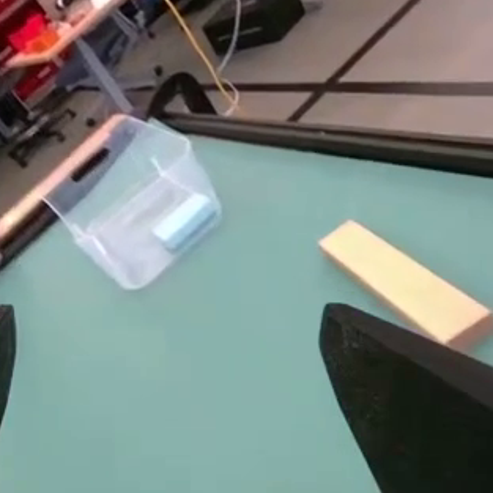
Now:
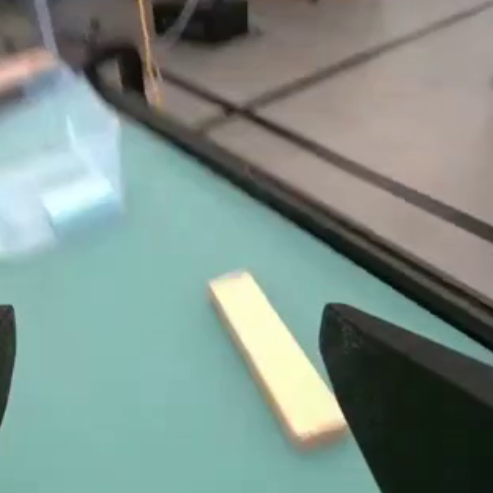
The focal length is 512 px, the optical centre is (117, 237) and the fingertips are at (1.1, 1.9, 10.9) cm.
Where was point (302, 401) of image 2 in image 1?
[434, 308]
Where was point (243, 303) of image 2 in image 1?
[354, 247]
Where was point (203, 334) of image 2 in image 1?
[327, 284]
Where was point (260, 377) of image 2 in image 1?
[388, 301]
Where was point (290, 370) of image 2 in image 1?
[414, 285]
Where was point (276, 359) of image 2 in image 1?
[396, 282]
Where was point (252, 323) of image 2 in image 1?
[367, 260]
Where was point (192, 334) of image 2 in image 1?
[316, 288]
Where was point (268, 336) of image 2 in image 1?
[384, 264]
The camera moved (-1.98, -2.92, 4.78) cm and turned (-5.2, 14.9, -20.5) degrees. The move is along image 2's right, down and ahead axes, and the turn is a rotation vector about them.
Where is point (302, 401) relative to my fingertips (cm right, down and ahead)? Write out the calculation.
Same point in image 1: (434, 308)
Lens distortion: small
Without the rotation = (434, 308) rotated by (5.2, -14.9, 20.5) degrees = (241, 329)
Shift in y = 329 - 401 = -72 px
Pixels from centre = 329 - 237 = 92 px
Depth = (focal length · move down - pixels from centre · move ahead) / shift = (512 · (-2.92) - 92 · 4.78) / (-72) = (-1495.04 - 439.76) / (-72) = -1934.8 / (-72) = 26.9 cm
Right of the camera = (x - centre x) · depth / focal length = (302 - 117) · 26.9 / 512 = 9.7 cm
Down from the camera = (y - centre y) · depth / focal length = (401 - 237) · 26.9 / 512 = 8.6 cm
From the fingertips = (right, down, depth) - fingertips = (9.7, 8.6, 26.9) - (1.1, 1.9, 10.9) = (8.6, 6.7, 16.0) cm
Between the fingers? no
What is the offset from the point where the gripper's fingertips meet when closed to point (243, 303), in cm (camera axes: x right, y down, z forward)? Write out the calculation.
Same point in image 1: (354, 247)
Lens distortion: small
Without the rotation = (354, 247) rotated by (5.2, -14.9, 20.5) degrees = (200, 256)
Shift in y = 256 - 303 = -47 px
Pixels from centre = 256 - 237 = 19 px
Depth = (focal length · move down - pixels from centre · move ahead) / shift = (512 · (-2.92) - 19 · 4.78) / (-47) = (-1495.04 - 90.82) / (-47) = -1585.86 / (-47) = 33.7 cm
Right of the camera = (x - centre x) · depth / focal length = (243 - 117) · 33.7 / 512 = 8.3 cm
Down from the camera = (y - centre y) · depth / focal length = (303 - 237) · 33.7 / 512 = 4.3 cm
From the fingertips = (right, down, depth) - fingertips = (8.3, 4.3, 33.7) - (1.1, 1.9, 10.9) = (7.2, 2.4, 22.8) cm
Between the fingers? no
